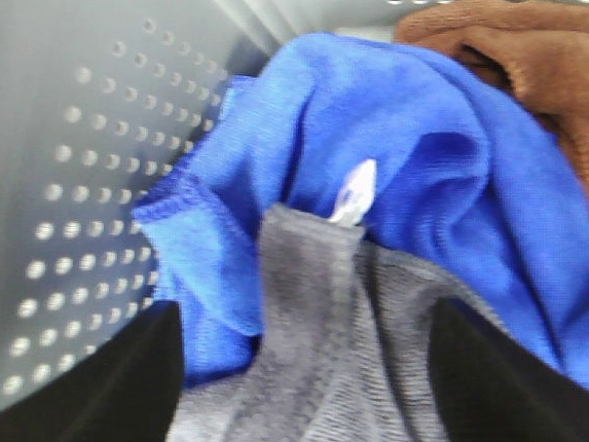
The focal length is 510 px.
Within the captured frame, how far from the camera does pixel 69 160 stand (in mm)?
133

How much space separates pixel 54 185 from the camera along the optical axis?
0.131 metres

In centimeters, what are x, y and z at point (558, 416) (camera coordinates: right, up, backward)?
(3.7, -2.7, -7.2)

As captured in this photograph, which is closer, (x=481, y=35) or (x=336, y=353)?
(x=336, y=353)

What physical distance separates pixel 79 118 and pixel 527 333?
14.4 centimetres

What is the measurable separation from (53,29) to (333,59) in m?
0.087

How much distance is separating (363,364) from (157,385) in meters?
0.069

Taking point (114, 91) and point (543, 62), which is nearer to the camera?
point (114, 91)

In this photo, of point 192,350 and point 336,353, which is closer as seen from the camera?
point 336,353

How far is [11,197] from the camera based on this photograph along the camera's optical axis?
0.119 meters

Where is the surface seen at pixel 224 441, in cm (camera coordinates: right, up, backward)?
(-2.0, -6.2, -14.7)

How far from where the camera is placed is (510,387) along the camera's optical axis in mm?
82

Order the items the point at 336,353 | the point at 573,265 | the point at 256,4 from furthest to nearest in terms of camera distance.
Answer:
1. the point at 256,4
2. the point at 573,265
3. the point at 336,353

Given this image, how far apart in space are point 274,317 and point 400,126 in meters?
0.071

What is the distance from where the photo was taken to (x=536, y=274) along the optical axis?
16.2 centimetres

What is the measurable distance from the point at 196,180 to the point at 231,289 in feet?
0.116

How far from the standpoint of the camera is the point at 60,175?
131mm

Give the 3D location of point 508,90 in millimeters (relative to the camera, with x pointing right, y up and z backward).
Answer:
(78, 47, -183)

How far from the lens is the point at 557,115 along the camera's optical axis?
0.192 m

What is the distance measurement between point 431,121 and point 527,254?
0.053 metres

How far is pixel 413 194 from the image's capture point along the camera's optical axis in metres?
0.173

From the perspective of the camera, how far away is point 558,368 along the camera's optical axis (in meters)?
0.156

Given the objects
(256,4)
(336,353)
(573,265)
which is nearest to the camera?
(336,353)
